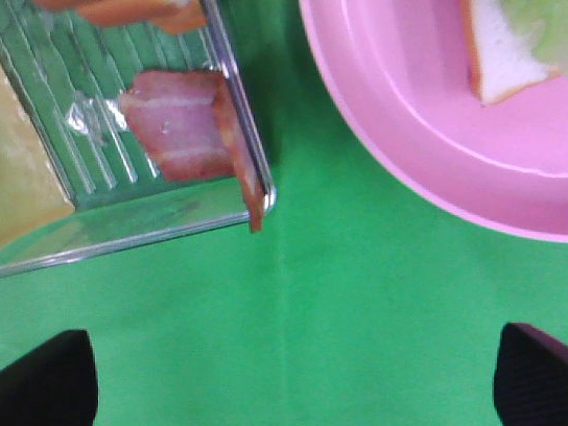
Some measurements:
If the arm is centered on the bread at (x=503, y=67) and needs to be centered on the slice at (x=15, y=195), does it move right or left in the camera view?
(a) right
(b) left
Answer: b
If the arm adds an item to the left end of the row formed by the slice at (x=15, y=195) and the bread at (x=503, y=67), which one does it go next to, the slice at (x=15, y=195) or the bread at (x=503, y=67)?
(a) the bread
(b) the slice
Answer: b
